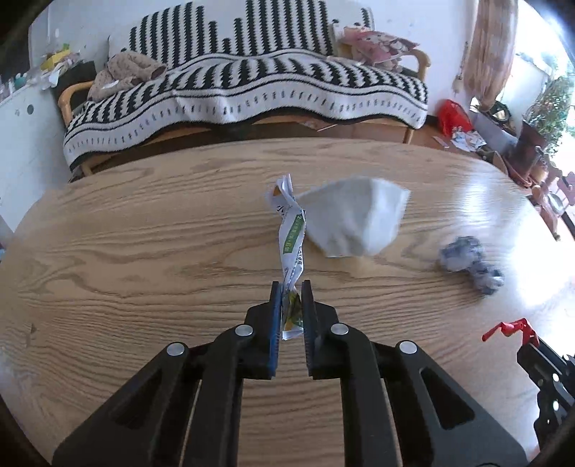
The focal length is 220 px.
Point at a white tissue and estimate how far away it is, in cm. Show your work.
Location: (354, 216)
Edges: (352, 177), (355, 256)
Apparent span = √((355 − 352)² + (256 − 177)²) = 79 px
Real span ≈ 5.5 cm
Depth = focal length × real span ÷ apparent span = 220 × 5.5 ÷ 79 = 15.3 cm
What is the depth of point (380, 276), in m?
0.170
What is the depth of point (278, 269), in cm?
17.4
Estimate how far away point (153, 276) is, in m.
0.163
